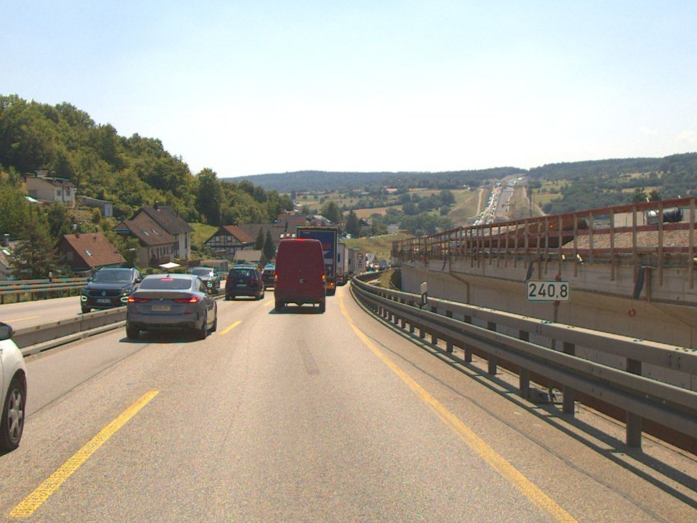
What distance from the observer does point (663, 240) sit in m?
27.5

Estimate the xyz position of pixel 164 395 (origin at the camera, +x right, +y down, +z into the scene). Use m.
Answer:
(-2.28, 1.59, 11.30)

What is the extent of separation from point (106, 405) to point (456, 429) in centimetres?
403

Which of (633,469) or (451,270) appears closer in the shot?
(633,469)

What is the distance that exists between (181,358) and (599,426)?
8.51 m

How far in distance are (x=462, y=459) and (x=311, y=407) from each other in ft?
9.77

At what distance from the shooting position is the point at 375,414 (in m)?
10.1

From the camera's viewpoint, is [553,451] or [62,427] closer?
[553,451]

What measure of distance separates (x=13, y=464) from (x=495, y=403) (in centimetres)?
592

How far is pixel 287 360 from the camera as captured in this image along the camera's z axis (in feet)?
52.4

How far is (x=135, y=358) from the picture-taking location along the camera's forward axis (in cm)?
1619

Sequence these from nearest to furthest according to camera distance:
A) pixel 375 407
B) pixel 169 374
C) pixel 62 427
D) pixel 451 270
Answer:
pixel 62 427
pixel 375 407
pixel 169 374
pixel 451 270

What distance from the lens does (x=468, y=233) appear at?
151 feet

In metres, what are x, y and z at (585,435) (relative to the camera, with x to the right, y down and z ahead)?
(2.28, 1.59, 8.99)

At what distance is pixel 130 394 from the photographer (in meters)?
11.4

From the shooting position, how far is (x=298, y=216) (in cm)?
5793

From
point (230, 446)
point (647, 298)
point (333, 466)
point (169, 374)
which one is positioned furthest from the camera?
point (647, 298)

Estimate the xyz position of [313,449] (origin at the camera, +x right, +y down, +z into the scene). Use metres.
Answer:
(-0.31, 1.56, 8.01)

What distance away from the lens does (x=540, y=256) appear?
3391 cm

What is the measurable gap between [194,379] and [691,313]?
1435 centimetres

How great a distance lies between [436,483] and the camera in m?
6.95

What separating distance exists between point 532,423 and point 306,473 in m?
3.35

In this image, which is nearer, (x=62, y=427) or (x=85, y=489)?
(x=85, y=489)
